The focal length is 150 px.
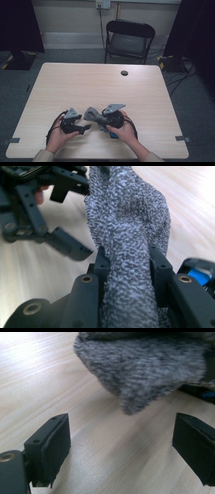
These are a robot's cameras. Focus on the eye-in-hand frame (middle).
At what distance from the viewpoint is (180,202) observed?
212 mm

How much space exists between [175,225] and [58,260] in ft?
0.516

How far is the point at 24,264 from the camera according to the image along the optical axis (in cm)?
18.4

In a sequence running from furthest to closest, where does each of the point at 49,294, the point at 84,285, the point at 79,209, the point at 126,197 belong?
the point at 79,209 → the point at 49,294 → the point at 126,197 → the point at 84,285

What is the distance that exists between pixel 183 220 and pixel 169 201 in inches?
1.65

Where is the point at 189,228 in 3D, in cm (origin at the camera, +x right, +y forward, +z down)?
(10.5, 18.3, -2.4)

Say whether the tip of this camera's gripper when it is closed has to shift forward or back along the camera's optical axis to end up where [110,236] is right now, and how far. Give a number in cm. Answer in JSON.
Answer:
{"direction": "back", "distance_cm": 2.4}

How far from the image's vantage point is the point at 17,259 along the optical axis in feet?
0.625

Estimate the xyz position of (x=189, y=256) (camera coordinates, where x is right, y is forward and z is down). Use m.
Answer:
(0.093, 0.161, 0.010)

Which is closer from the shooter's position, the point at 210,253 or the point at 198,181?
the point at 210,253

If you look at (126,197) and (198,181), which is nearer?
(126,197)

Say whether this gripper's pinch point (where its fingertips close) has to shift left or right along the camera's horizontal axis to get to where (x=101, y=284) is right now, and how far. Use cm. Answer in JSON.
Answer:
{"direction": "left", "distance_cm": 1.7}

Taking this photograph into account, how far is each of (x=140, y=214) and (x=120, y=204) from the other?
1.8 centimetres

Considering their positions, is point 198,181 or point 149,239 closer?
point 149,239

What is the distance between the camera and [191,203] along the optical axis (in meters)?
0.207

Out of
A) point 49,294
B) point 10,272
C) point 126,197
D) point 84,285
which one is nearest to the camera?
point 84,285

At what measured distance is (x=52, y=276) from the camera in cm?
17.0

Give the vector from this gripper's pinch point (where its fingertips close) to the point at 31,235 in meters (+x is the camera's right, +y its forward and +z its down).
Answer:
(-0.076, 0.010, -0.016)

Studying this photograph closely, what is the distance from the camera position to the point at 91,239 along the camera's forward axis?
7.62 inches

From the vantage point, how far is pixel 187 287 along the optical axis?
61mm

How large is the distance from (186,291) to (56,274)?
0.144 metres

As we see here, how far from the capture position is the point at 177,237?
0.178 metres

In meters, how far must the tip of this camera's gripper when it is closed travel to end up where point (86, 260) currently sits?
0.075

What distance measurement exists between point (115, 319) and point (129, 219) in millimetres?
58

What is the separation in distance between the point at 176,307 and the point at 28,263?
0.177m

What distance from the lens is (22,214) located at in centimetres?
12.5

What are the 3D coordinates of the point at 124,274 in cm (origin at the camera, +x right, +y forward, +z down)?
(0.9, 7.5, 1.4)
